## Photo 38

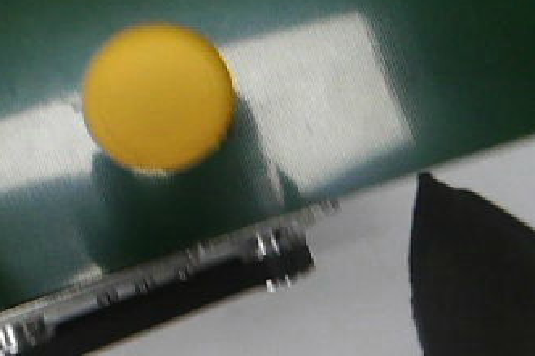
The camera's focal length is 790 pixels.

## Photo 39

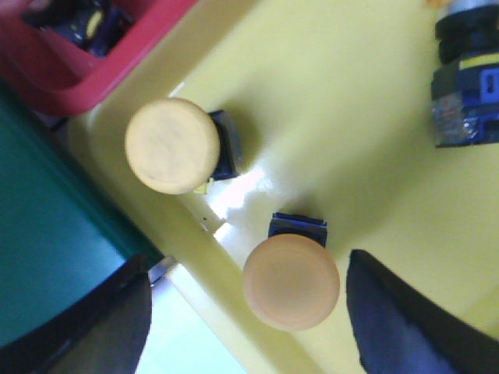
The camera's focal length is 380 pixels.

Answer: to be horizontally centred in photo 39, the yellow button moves right.
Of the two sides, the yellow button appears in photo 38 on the left.
